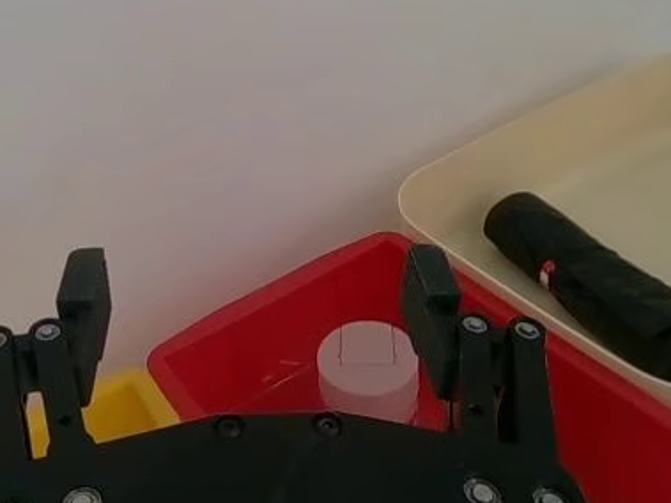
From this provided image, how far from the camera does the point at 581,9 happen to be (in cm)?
57.4

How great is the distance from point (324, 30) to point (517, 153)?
0.211 m

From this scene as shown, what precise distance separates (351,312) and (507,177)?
0.196 metres

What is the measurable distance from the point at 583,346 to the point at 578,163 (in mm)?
292

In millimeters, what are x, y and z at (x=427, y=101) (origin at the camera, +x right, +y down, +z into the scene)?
(67, -110, 519)

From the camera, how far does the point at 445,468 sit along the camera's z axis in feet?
0.362

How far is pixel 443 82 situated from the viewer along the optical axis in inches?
20.43

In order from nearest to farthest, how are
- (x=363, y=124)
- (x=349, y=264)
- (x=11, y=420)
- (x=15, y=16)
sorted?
1. (x=11, y=420)
2. (x=15, y=16)
3. (x=349, y=264)
4. (x=363, y=124)

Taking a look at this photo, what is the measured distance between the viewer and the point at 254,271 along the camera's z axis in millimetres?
492

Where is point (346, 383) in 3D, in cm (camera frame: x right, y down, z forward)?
(0.4, 6.3, 34.3)

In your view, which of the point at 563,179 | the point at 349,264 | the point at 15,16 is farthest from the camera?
the point at 563,179

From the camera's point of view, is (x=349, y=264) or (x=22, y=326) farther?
(x=349, y=264)

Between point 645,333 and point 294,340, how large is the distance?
20.3 centimetres

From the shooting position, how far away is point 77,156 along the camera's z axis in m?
0.371

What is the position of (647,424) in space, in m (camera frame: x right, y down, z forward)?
(0.139, 0.077, 0.335)

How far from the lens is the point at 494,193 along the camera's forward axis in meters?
0.574

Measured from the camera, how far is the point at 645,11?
627 millimetres

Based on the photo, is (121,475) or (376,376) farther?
(376,376)

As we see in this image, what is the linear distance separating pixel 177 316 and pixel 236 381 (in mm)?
71

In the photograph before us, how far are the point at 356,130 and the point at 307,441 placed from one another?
395mm

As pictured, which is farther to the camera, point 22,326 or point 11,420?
point 22,326

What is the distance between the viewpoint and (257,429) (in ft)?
0.370

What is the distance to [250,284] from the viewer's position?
0.495 meters
